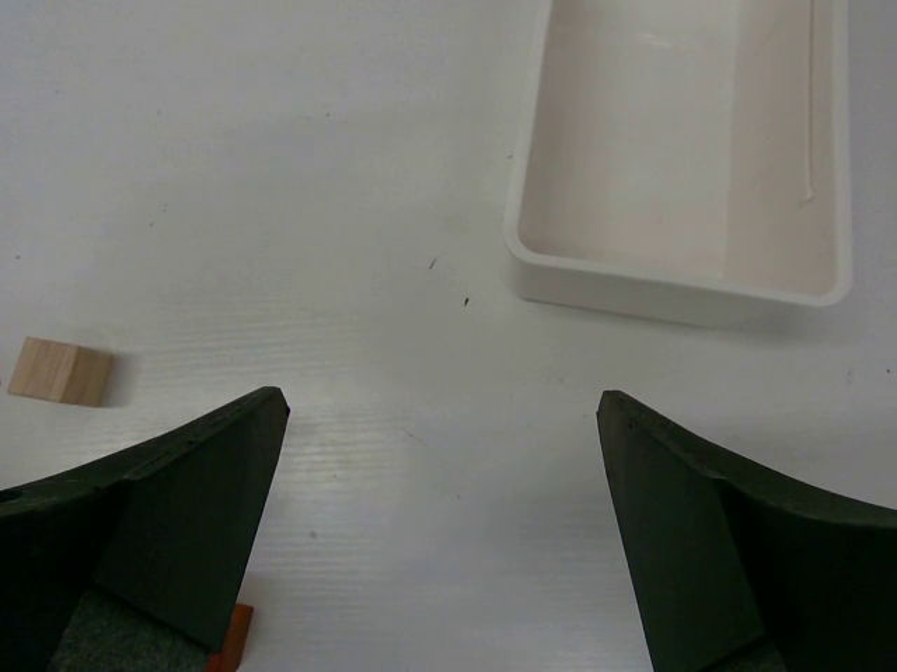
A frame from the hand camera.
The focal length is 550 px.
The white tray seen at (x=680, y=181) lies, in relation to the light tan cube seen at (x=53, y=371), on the right side of it in the image.
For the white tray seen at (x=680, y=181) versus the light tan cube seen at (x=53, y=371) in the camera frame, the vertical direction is up.
